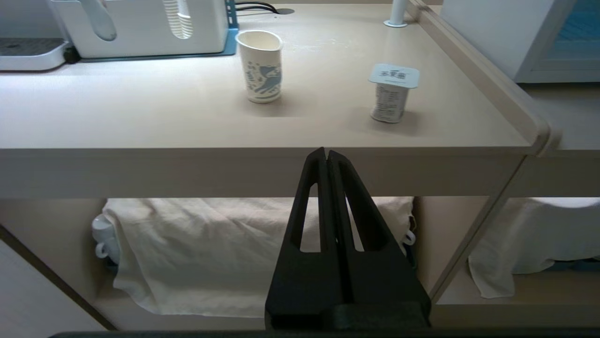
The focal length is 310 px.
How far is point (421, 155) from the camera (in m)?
0.40
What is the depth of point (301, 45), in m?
0.65
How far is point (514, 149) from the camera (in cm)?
39.2
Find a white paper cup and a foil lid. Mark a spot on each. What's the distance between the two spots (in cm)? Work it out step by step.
White paper cup: pixel (262, 66), depth ~ 42.2 cm
Foil lid: pixel (395, 75), depth ~ 40.3 cm
Difference in the image plane ~ 17.9 cm
Depth difference = 42.2 - 40.3 = 1.9 cm
Straight-line distance = sqrt(difference in the image plane**2 + depth difference**2) = sqrt(17.9**2 + 1.9**2) = 18.0 cm
